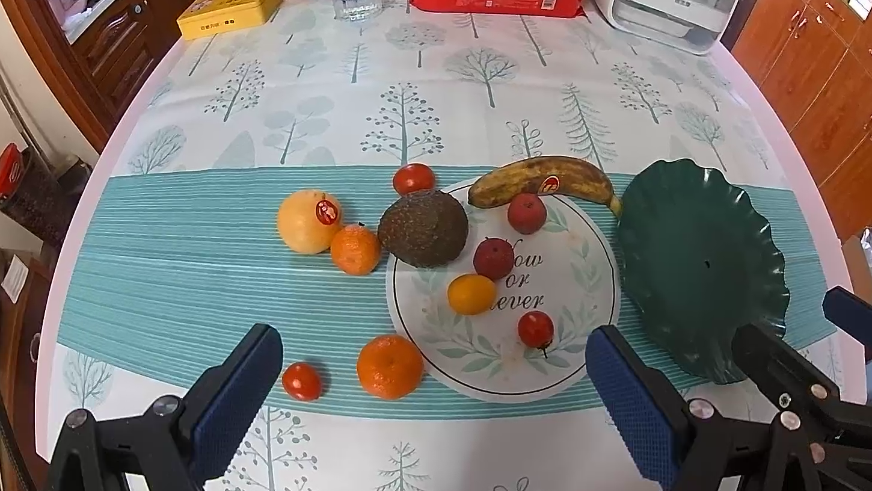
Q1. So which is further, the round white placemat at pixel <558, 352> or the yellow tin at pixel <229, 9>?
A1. The yellow tin

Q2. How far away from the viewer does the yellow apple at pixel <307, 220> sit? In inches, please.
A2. About 10.9 in

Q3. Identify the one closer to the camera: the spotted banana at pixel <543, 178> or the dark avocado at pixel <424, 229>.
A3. The dark avocado

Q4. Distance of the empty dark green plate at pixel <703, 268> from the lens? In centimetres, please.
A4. About 29.6 cm

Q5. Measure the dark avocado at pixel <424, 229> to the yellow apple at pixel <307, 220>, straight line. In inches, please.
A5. About 3.7 in

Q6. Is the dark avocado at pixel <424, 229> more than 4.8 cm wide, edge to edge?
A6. Yes

